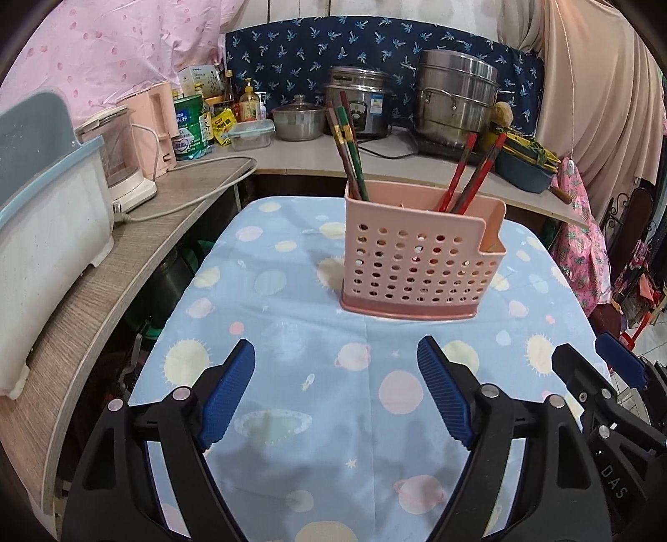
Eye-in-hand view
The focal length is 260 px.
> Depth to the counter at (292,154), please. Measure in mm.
656 millimeters.
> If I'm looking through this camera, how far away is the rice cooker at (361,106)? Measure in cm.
70.8 centimeters.
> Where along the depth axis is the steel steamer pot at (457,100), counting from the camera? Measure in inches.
22.2 inches.
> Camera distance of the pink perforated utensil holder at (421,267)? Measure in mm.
255 millimeters.
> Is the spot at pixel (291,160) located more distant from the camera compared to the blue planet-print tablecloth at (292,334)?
Yes.
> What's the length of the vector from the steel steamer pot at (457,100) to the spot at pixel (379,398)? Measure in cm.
77.1 centimeters.
